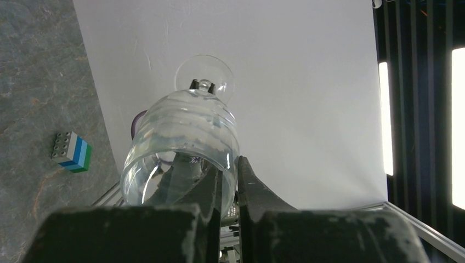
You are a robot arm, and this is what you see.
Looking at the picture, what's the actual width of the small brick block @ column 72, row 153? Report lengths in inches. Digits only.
3.1

